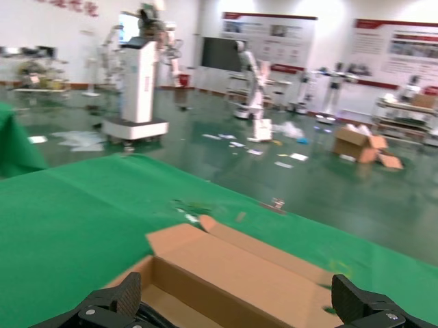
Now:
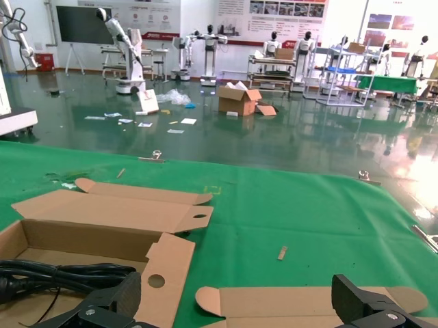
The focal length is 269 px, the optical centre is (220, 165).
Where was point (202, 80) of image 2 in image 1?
[318, 116]
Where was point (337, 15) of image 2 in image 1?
out of view
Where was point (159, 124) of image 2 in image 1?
[267, 153]
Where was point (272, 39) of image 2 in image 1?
[410, 83]
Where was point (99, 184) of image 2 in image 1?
[219, 225]
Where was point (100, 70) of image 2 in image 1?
[224, 93]
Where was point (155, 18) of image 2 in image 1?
[285, 51]
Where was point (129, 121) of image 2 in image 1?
[240, 146]
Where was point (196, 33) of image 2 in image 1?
[324, 69]
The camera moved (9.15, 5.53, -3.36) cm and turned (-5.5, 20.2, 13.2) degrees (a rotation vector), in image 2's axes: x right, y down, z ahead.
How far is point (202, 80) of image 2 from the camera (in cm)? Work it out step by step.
In image 1: (318, 116)
Lens distortion: small
Corrected for the turn = (318, 116) rotated by (5.5, -20.2, -13.2) degrees = (205, 82)
Parallax in x = 205 - 202 = 3 px, too small to triangulate
Estimated depth ≈ 570.5 cm
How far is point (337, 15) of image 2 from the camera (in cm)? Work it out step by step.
In image 1: out of view, so can't triangulate
Estimated depth ≈ 498.3 cm
